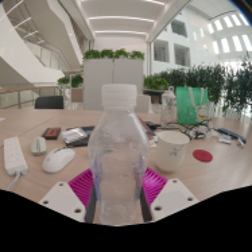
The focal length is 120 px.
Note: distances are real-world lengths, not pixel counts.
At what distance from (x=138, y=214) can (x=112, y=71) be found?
303.9 centimetres

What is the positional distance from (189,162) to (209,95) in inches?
128.41

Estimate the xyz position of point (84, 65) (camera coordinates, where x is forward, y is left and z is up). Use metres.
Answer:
(2.640, 1.074, 1.577)

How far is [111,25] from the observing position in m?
5.331

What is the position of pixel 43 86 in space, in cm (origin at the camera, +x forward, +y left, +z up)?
(326.1, 291.0, 136.2)

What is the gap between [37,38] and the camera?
2.571 meters

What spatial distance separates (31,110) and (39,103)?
31.8cm

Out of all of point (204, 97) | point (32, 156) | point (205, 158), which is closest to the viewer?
point (32, 156)

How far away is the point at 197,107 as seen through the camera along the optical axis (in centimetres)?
68.9

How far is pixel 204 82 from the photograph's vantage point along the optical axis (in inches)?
106.25

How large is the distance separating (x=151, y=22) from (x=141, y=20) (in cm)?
57.6

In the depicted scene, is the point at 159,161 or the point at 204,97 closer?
the point at 159,161

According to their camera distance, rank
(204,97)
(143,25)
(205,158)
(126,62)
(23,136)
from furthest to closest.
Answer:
(143,25) → (126,62) → (204,97) → (23,136) → (205,158)

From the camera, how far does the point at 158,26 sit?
4599 mm

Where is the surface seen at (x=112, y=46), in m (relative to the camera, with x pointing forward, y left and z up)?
(6.640, 0.835, 5.383)

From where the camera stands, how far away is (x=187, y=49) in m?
5.356

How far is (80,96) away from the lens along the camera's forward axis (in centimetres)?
294.2

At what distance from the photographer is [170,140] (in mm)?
280

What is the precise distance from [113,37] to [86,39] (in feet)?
6.388

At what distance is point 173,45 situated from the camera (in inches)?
223.26

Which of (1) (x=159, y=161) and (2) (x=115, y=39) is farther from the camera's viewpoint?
(2) (x=115, y=39)

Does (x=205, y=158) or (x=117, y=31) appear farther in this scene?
(x=117, y=31)

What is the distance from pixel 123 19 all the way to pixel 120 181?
7822mm
